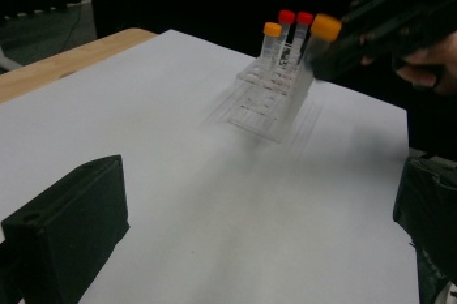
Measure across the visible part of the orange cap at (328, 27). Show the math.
Real size ~ 2.1 cm
Endpoints: (313, 21), (338, 32)
Size in pixels = sqrt((338 - 313)**2 + (32 - 21)**2) = 27 px
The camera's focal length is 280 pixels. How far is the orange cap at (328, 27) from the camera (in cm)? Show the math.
Depth = focal length * real size / size in pixels = 280 * 2.1 / 27 = 21.8 cm
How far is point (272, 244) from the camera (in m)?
0.26
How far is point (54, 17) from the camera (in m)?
2.09
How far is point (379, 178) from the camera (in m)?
0.36
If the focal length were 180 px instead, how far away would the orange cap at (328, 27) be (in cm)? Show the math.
Depth = focal length * real size / size in pixels = 180 * 2.1 / 27 = 14.0 cm
